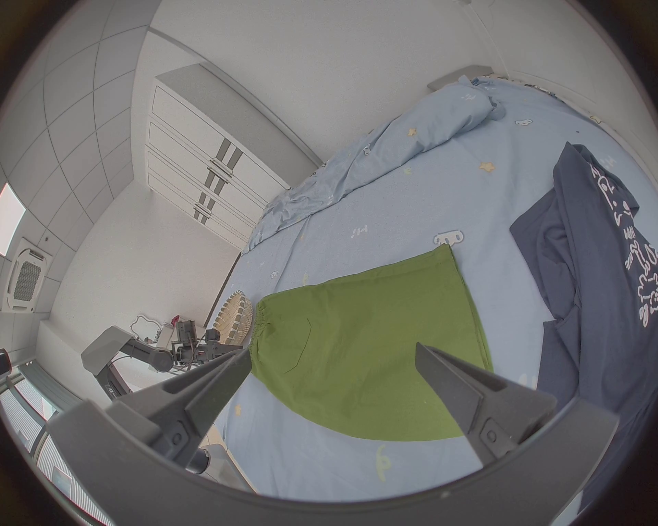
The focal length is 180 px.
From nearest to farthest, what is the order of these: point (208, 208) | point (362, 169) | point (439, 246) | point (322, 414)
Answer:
point (322, 414)
point (439, 246)
point (362, 169)
point (208, 208)

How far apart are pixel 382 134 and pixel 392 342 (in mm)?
684

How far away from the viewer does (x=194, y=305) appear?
2752mm

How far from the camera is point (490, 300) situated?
178mm

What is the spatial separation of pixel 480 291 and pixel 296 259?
528 mm

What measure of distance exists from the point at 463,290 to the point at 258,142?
1.576m

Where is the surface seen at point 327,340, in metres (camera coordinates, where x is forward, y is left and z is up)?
(0.307, 0.001, -0.138)

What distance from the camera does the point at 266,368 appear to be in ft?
1.128

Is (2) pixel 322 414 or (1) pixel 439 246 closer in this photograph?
(2) pixel 322 414

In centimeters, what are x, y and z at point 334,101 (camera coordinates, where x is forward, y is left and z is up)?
(109.6, -5.3, 128.4)

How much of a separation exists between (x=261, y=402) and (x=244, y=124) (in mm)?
1719

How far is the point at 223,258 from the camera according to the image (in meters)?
3.304

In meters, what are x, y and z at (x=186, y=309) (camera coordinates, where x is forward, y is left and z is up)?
(2.640, 2.541, -0.814)

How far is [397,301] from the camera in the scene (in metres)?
0.269

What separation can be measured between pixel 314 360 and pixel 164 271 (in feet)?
11.791

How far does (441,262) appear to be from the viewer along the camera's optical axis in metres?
0.249

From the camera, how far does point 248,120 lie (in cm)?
114.2

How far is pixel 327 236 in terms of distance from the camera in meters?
0.554

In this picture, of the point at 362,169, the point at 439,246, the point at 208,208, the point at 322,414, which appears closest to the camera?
the point at 322,414

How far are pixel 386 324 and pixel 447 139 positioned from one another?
530mm

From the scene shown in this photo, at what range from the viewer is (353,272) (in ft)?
1.273

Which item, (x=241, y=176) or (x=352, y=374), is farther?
(x=241, y=176)
